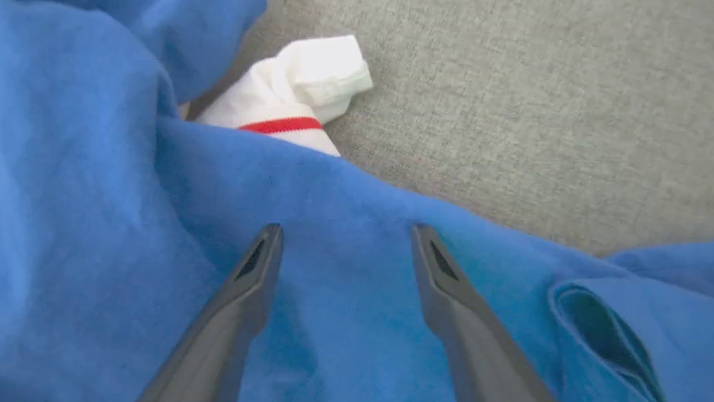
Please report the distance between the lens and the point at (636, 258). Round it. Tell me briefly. Looks like 13 cm.
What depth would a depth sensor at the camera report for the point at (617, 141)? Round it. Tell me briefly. Somewhere near 13 cm.
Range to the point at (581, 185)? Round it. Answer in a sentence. It's 13 cm away.
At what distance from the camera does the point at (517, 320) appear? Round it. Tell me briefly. About 12 cm from the camera.
